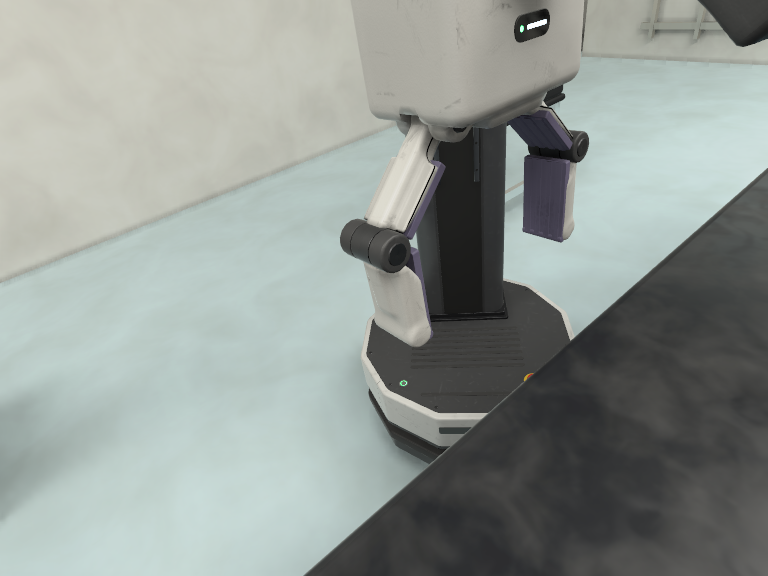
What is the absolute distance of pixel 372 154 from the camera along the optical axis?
3.15 metres

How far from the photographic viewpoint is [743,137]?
2539 millimetres

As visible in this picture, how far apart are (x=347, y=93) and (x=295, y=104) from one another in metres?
0.42

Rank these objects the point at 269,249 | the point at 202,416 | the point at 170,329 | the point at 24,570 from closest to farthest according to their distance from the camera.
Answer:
the point at 24,570
the point at 202,416
the point at 170,329
the point at 269,249

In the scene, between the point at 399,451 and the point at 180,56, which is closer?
the point at 399,451

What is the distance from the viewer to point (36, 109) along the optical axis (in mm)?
2200

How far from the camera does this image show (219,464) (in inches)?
50.91

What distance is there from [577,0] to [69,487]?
163.8cm

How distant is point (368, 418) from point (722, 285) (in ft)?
3.56

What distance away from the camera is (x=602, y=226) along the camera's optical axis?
2.01 metres

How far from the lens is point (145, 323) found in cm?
190.1

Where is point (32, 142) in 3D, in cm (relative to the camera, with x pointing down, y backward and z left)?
(-71.5, -223.8, 172.6)

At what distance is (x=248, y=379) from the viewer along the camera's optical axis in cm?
155.1

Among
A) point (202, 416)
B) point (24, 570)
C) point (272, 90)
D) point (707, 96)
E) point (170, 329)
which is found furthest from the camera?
point (707, 96)

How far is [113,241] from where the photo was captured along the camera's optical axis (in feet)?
8.51

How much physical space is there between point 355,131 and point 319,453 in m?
2.66

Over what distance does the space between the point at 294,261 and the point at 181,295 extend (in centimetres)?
52.0

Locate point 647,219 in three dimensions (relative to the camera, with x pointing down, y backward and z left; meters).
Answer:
(-0.301, -2.004, -1.159)

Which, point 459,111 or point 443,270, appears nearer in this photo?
point 459,111

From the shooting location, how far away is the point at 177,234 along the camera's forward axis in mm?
2551

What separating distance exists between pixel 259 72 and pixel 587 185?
2.02 meters

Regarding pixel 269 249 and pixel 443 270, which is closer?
pixel 443 270

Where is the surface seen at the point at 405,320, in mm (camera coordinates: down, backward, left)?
(13, -183, -9)
